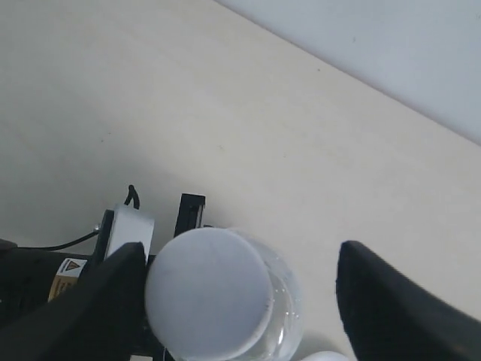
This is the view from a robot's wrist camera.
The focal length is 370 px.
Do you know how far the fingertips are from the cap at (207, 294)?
around 0.7in
